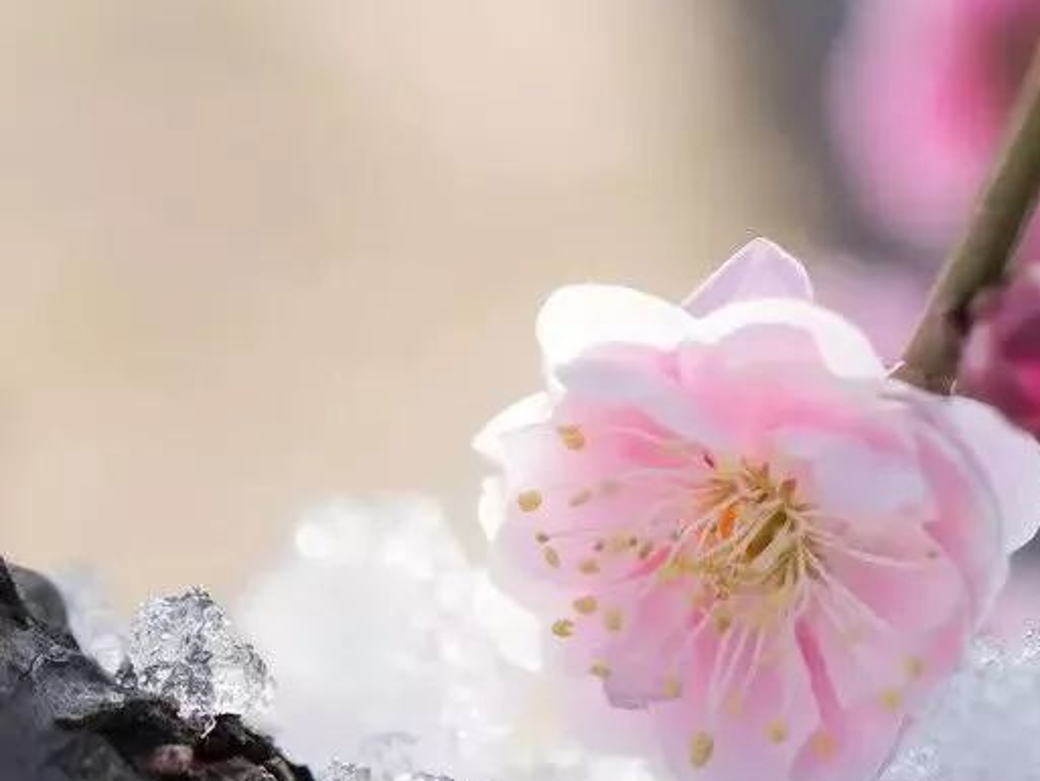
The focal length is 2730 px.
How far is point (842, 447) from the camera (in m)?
0.117
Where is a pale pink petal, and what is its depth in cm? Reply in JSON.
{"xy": [791, 329], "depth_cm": 11.7}
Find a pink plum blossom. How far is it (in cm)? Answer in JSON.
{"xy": [751, 534], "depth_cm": 12.6}
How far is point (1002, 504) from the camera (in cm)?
12.0
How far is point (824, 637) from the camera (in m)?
0.126
